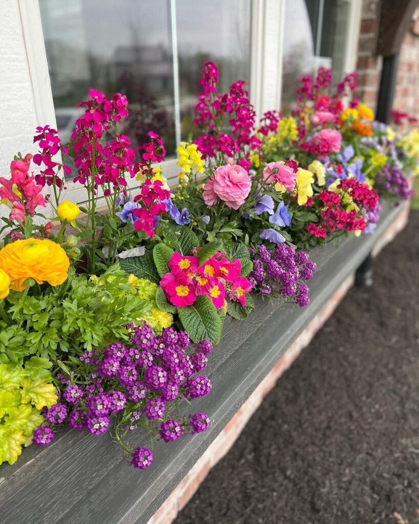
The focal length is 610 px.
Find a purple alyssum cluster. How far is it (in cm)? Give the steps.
Position in the image: (135, 388)
Edge pixels: (35, 432), (206, 362)
Apparent span = sqrt((206 - 35)^2 + (432 - 362)^2) = 185 px
Real span: about 20.7 cm
Distance from the camera = focal length * real span / apparent span = 610 * 20.7 / 185 = 68.3 cm
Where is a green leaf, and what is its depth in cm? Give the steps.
Position in the image: (201, 320)
Edge pixels: (191, 305), (217, 343)
Apparent span = sqrt((217 - 191)^2 + (343 - 305)^2) = 46 px
Real span: about 5.7 cm
Distance from the camera = focal length * real span / apparent span = 610 * 5.7 / 46 = 75.6 cm
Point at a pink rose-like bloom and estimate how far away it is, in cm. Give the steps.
Position in the image: (227, 187)
Edge pixels: (203, 199), (248, 175)
Apparent span = sqrt((248 - 203)^2 + (199 - 175)^2) = 51 px
Real span: about 6.9 cm
Distance from the camera = focal length * real span / apparent span = 610 * 6.9 / 51 = 82.5 cm
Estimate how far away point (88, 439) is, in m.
0.67
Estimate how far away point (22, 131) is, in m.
0.82
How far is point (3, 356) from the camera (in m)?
0.67
